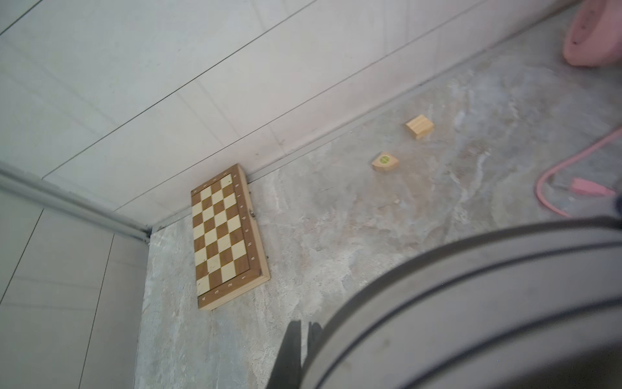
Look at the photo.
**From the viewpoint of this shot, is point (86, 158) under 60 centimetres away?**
Yep.

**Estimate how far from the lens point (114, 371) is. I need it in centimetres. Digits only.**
39.8

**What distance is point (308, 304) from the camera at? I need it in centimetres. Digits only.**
32.0

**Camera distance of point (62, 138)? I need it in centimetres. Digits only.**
34.2

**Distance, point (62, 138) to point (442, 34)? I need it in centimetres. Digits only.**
64.5

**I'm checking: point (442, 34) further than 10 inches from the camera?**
Yep.

